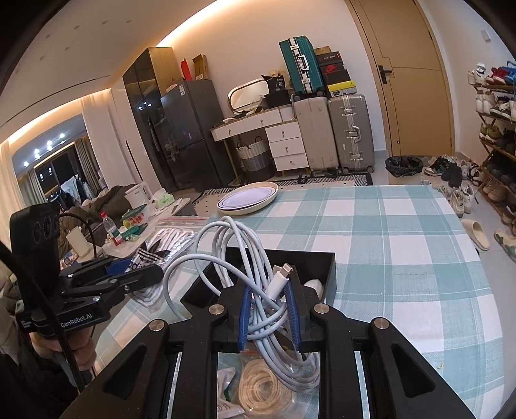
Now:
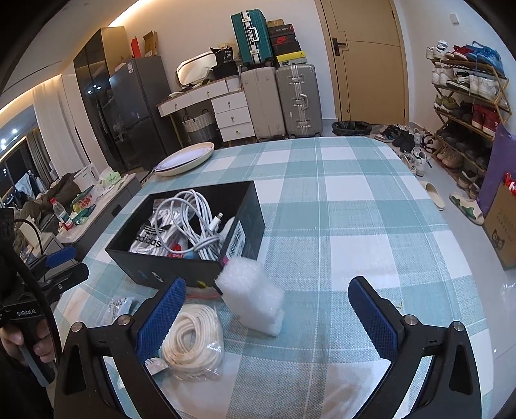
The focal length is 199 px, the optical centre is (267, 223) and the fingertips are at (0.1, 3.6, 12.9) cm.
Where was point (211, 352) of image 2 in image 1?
[284, 402]
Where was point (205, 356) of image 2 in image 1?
[279, 405]
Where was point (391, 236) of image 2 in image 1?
[443, 302]
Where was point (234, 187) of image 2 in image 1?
[317, 257]
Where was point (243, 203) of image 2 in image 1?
[328, 278]
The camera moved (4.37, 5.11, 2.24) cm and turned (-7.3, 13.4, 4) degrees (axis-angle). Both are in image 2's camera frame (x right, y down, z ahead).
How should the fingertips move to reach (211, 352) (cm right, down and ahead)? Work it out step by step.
Match in image 1: (284, 402)
Lens distortion: too large to triangulate
Depth: about 13.9 cm
Right of the camera: about -4.9 cm
Down from the camera: about 11.1 cm
Offset = (right, down, depth) - fingertips = (-4.9, 11.1, 13.9) - (0.1, 3.6, 12.9) = (-5.0, 7.5, 1.0) cm
Would closing now pinch that exact spot? no
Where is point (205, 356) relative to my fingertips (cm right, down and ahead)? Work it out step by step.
Match in image 1: (279, 405)
Lens distortion: too large to triangulate
Depth: about 13.4 cm
Right of the camera: about -5.3 cm
Down from the camera: about 11.3 cm
Offset = (right, down, depth) - fingertips = (-5.3, 11.3, 13.4) - (0.1, 3.6, 12.9) = (-5.4, 7.7, 0.5) cm
Would closing now pinch that exact spot? no
